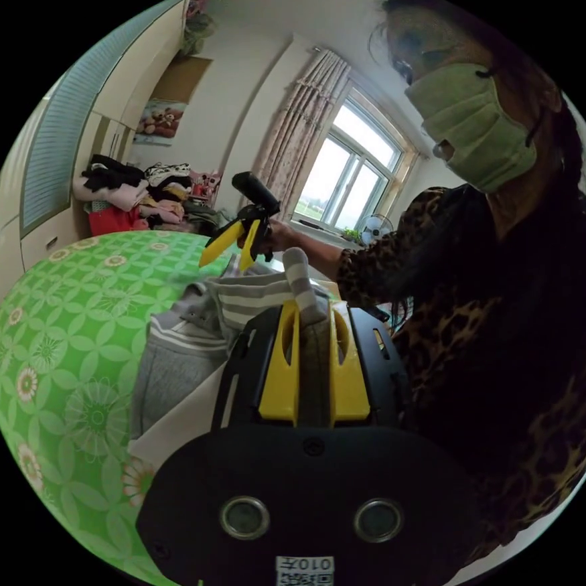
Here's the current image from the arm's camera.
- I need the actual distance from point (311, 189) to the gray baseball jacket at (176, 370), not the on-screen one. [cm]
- 291.5 cm
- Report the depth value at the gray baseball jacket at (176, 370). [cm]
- 26.9 cm
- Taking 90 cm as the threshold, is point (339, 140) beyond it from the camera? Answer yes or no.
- yes
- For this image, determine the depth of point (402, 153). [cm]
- 246.6 cm
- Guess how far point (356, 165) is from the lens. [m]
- 2.450 m
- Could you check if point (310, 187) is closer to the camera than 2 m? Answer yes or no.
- no
